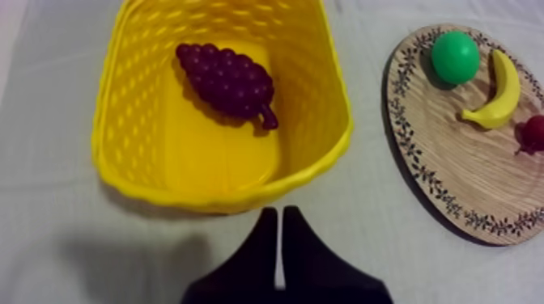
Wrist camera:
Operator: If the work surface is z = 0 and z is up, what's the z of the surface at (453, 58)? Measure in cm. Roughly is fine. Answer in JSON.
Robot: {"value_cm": 5}
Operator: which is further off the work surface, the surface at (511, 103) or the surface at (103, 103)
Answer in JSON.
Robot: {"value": "surface at (103, 103)"}
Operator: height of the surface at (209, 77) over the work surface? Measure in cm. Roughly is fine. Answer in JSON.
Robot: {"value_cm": 5}
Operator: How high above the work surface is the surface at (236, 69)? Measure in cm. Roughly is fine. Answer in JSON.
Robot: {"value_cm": 5}
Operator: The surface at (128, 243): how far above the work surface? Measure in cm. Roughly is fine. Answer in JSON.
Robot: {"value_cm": 0}
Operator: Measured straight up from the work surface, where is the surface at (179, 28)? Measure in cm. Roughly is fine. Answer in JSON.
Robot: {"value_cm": 4}
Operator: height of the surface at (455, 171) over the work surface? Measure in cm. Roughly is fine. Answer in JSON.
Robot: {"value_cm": 0}
